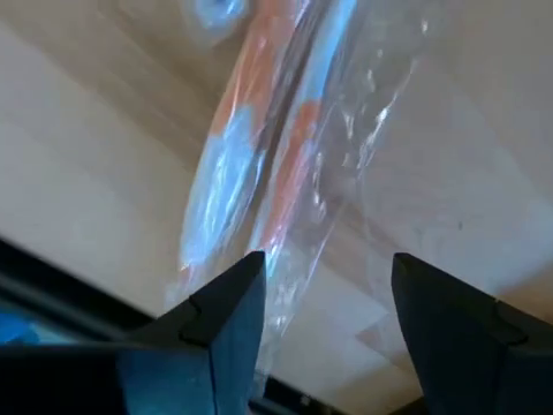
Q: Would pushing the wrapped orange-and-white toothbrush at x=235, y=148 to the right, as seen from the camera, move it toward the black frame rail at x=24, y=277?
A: No
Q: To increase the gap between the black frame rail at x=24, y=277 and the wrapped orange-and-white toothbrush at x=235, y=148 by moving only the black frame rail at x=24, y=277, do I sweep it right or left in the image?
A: Left
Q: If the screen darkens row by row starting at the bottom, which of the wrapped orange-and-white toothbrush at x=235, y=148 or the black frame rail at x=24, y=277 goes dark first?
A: The black frame rail
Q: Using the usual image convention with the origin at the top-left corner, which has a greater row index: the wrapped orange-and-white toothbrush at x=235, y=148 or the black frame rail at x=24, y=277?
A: The black frame rail
